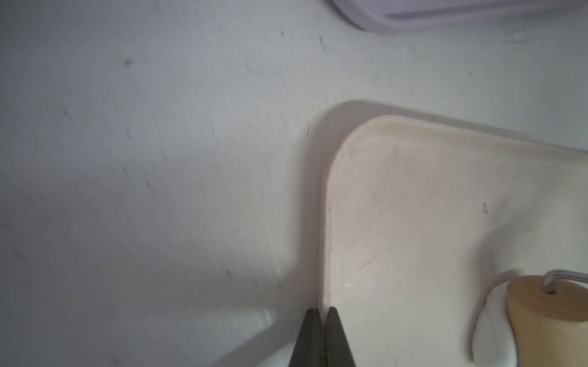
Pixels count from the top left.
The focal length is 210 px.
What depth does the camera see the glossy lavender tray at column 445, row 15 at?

Depth: 4.1 inches.

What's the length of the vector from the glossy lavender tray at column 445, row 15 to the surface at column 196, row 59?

The distance is about 4.8 inches.

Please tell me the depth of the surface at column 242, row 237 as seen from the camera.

It's about 3.4 inches away.

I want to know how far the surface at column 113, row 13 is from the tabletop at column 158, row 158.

Straight line: 1.7 inches.

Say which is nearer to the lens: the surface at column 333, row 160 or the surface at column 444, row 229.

The surface at column 333, row 160, by the look of it.

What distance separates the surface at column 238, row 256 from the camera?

Approximately 3.4 inches.

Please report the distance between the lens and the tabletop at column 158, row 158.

It's about 2.8 inches away.

